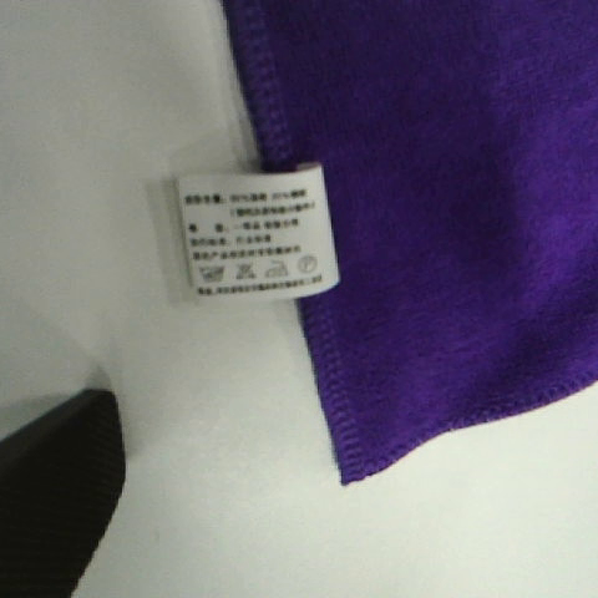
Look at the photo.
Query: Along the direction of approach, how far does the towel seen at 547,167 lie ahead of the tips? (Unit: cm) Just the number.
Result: 3.9
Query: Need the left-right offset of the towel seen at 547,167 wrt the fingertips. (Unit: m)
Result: right: 0.042
